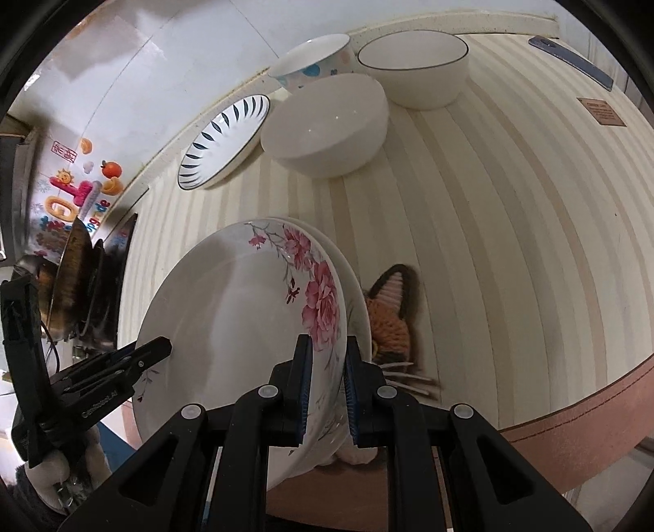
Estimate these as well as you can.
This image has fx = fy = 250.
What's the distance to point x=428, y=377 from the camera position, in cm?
14.5 centimeters
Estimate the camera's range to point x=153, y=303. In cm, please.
19.5 centimeters
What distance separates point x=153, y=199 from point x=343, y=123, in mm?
428 millimeters
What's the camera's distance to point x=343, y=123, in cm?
23.1 centimeters
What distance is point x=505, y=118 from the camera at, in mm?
160 millimeters
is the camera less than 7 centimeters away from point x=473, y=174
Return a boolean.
false
